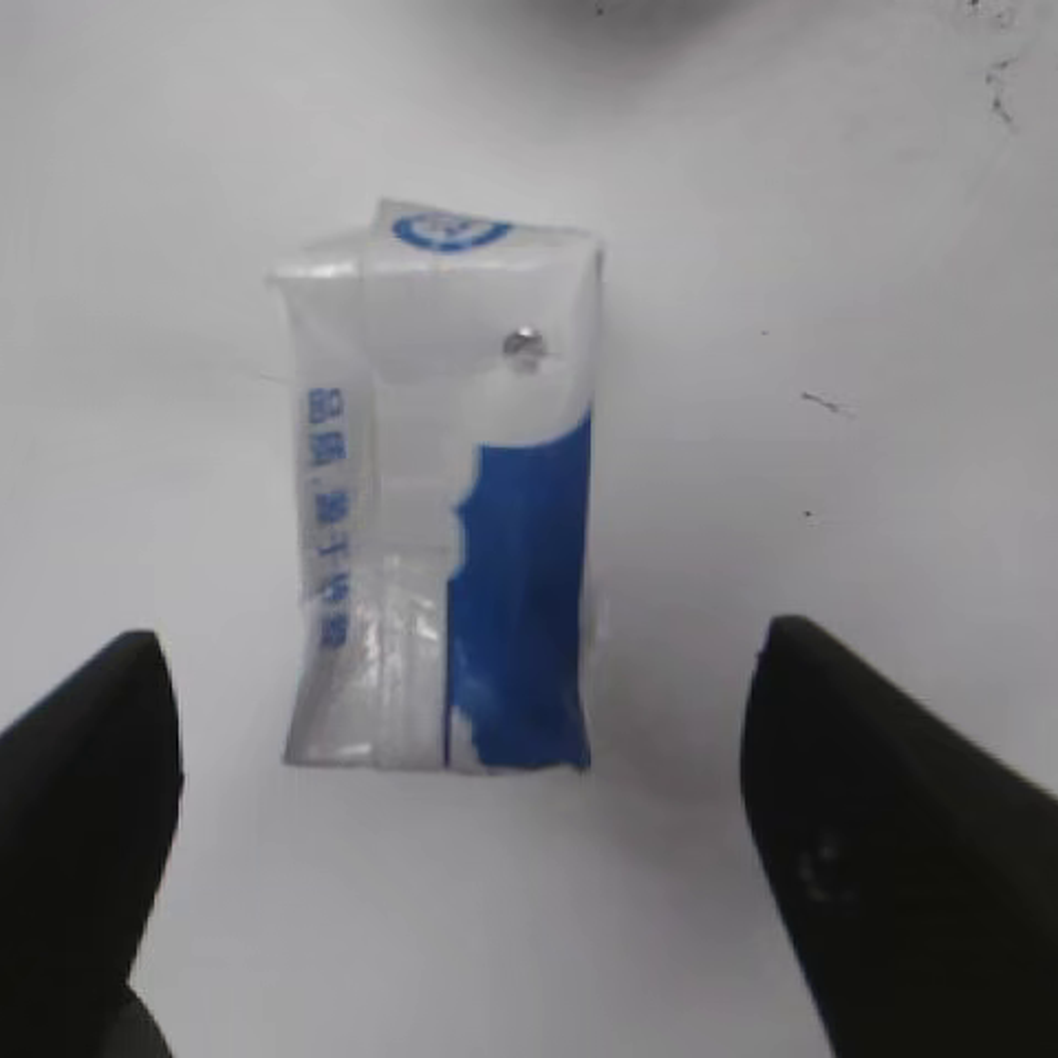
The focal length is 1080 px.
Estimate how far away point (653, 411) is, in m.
0.211
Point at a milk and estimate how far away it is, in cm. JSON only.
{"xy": [439, 497], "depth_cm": 11.7}
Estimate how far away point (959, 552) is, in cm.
21.7
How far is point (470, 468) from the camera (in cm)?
11.6
